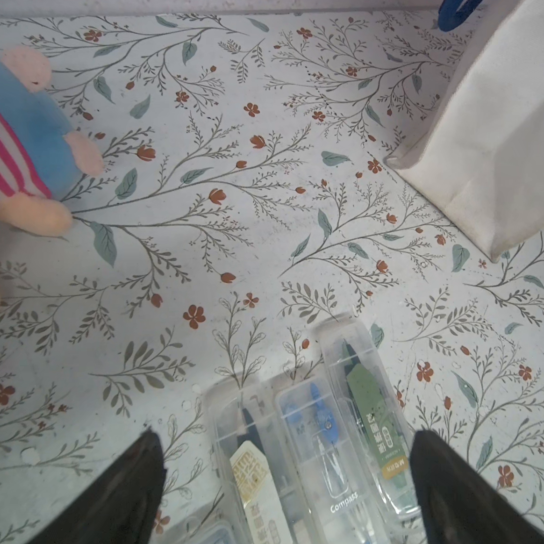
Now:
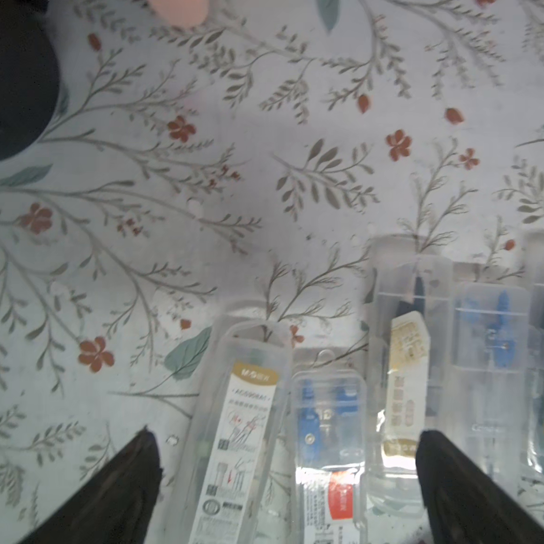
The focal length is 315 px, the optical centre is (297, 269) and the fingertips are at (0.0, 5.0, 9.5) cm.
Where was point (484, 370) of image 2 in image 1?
[321, 454]
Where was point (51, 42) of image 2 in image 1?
out of view
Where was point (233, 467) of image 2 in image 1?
out of view
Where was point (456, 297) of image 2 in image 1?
[280, 408]
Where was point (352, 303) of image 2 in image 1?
[202, 458]
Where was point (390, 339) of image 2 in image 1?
[234, 476]
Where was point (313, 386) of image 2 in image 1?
out of view
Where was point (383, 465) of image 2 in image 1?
out of view
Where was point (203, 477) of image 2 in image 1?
out of view
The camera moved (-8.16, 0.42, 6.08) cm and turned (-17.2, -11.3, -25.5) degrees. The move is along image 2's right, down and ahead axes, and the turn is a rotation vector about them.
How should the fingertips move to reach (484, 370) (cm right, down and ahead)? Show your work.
Same point in image 1: (321, 454)
Lens distortion: small
Without the rotation = (321, 454) rotated by (17.2, 11.3, 25.5) degrees = (322, 353)
Shift in x = 322 - 484 = -162 px
Pixels from centre = 322 - 297 = 25 px
Depth = (focal length * move right - pixels from centre * move ahead) / shift = (315 * (-8.16) - 25 * 6.08) / (-162) = (-2570.4 - 152) / (-162) = -2722.4 / (-162) = 16.8 cm
Right of the camera ~ 10.0 cm
Down from the camera ~ 5.1 cm
Offset = (right, down, depth) - fingertips = (10.0, 5.1, 16.8) - (0.0, 5.0, 9.5) = (10.0, 0.1, 7.3) cm
Would closing now pinch that exact spot? no
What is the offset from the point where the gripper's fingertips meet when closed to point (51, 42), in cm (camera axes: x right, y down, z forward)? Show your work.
Same point in image 1: out of view, so can't triangulate
Estimated depth ~ 17.0 cm
Right of the camera ~ -13.3 cm
Down from the camera ~ -11.5 cm
Offset = (right, down, depth) - fingertips = (-13.3, -11.5, 17.0) - (0.0, 5.0, 9.5) = (-13.3, -16.5, 7.5) cm
Would closing now pinch that exact spot? no
